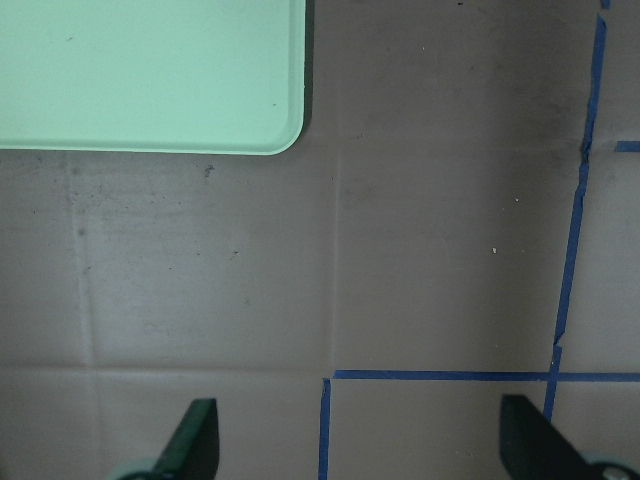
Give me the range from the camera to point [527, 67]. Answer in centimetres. 41.8 centimetres
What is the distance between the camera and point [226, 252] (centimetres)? 45.3 centimetres
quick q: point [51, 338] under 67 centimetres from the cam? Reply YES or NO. YES
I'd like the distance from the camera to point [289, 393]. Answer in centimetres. 48.7 centimetres
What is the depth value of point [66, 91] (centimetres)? 41.6 centimetres
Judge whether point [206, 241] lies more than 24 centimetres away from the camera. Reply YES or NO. YES
